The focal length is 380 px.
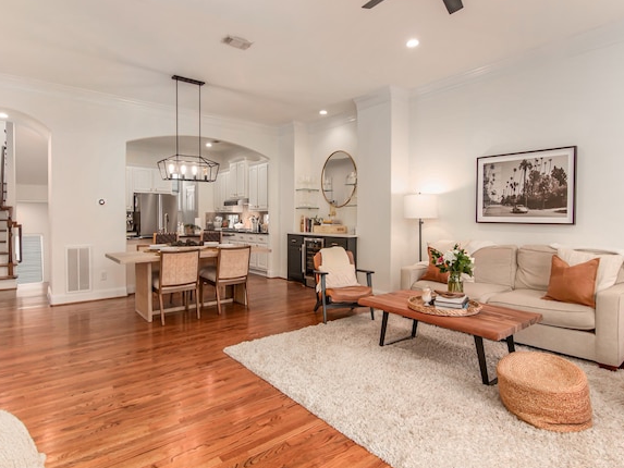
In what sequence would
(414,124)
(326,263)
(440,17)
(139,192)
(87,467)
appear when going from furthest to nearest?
(139,192) → (414,124) → (326,263) → (440,17) → (87,467)

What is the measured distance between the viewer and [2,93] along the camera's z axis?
489 cm

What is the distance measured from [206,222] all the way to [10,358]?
7.12 m

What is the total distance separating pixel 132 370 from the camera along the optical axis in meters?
3.10

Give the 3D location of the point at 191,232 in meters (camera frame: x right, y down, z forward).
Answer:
(-2.75, -0.03, 8.61)

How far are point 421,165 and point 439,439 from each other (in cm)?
410

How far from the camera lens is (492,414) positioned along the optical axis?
2.38 meters

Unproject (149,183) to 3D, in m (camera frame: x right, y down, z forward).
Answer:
(-4.09, -1.27, 9.56)

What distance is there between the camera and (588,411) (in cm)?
225

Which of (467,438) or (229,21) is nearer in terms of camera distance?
(467,438)

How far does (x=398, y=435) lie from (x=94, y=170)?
18.0 ft

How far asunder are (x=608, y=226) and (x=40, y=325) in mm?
6157

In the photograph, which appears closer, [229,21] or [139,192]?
[229,21]

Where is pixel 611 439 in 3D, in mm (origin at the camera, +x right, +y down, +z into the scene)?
(1673, 1148, 2122)

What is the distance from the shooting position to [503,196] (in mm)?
4599

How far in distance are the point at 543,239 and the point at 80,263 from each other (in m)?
6.11

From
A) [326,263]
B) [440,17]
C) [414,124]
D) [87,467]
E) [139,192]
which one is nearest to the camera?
[87,467]

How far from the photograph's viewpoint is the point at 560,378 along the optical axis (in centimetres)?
235

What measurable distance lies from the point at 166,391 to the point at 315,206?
16.8 ft

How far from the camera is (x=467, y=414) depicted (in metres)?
2.39

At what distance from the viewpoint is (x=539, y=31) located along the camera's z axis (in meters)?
3.82

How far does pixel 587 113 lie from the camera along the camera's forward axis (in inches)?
156

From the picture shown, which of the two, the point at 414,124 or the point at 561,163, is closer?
the point at 561,163
